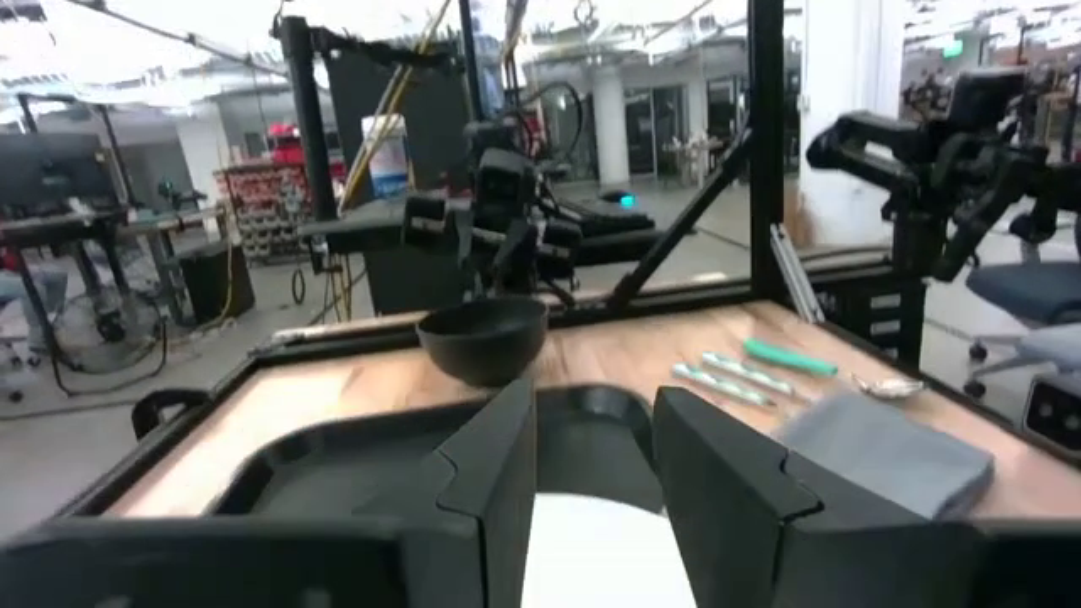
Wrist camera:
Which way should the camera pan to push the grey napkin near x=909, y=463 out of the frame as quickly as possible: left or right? left
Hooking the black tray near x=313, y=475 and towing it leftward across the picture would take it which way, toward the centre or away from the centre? away from the centre
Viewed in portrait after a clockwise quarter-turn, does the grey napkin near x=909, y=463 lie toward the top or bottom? bottom
